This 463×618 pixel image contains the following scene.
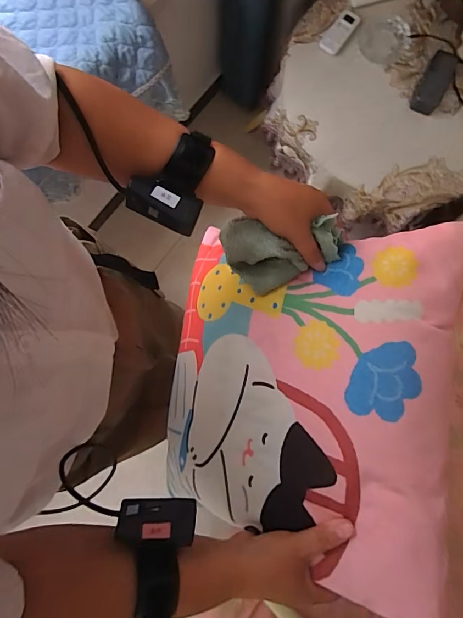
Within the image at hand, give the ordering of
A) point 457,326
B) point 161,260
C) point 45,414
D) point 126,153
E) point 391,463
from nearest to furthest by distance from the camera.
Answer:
1. point 45,414
2. point 126,153
3. point 391,463
4. point 457,326
5. point 161,260

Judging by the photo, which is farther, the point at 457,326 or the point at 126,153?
the point at 457,326

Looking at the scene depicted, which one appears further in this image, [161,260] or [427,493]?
[161,260]

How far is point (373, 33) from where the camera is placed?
892 mm

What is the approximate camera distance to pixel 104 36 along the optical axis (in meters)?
0.791

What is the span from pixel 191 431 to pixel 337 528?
0.583 ft

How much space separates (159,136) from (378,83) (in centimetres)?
80.5

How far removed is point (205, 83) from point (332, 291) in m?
1.274

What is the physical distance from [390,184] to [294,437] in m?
0.717

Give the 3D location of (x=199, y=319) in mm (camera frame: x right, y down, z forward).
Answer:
(-41, 9, 502)

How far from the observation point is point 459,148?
0.892 metres

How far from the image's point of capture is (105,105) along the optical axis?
1.101 ft

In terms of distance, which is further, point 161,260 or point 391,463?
point 161,260

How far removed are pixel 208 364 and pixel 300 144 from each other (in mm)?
683

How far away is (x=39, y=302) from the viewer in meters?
0.294

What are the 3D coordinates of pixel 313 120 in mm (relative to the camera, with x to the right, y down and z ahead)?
(200, -464, 918)

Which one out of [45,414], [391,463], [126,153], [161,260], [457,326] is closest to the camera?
[45,414]

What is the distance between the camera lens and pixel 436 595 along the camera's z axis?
1.251 feet

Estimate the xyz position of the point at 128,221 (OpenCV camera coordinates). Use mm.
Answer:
(-379, -331, 1436)

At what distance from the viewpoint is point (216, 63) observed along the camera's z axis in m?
1.318

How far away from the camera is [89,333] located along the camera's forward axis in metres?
0.377

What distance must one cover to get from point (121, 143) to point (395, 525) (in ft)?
1.377

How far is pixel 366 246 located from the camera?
431 mm
